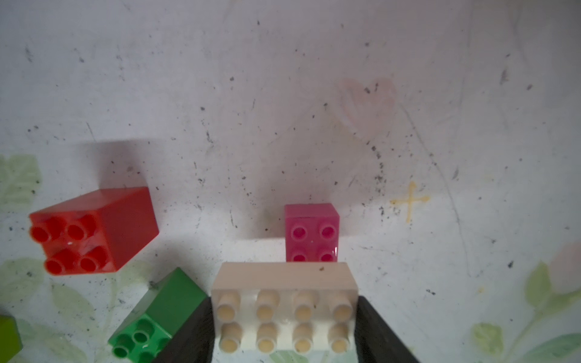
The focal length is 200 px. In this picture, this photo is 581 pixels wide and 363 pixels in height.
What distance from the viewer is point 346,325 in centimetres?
8.7

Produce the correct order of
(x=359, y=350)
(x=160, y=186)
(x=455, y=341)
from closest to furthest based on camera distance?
1. (x=359, y=350)
2. (x=160, y=186)
3. (x=455, y=341)

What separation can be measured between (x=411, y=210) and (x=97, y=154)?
204mm

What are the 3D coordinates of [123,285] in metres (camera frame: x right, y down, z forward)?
(-0.120, 0.066, 0.151)

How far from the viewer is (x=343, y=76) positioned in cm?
11.4

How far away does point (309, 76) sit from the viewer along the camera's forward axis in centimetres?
11.4

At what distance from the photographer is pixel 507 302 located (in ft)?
0.523

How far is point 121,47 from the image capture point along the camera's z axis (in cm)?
10.9

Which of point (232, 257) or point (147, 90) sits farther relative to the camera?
point (232, 257)

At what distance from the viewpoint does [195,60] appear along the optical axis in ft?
0.364

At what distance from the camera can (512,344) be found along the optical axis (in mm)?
172

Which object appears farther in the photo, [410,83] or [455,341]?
[455,341]

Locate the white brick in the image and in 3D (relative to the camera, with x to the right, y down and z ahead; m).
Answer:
[284, 309], at (0.000, 0.048, 0.087)

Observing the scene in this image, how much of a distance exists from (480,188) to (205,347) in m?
0.178

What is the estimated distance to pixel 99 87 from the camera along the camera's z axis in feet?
0.374

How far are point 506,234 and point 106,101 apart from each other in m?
0.270

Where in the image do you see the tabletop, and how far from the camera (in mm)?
(283,94), 116 mm

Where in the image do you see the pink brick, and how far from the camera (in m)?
(311, 230), 0.116 m

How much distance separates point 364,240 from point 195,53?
5.91 inches

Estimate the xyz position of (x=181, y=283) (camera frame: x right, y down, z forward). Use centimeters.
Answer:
(-7.2, 6.1, 14.1)
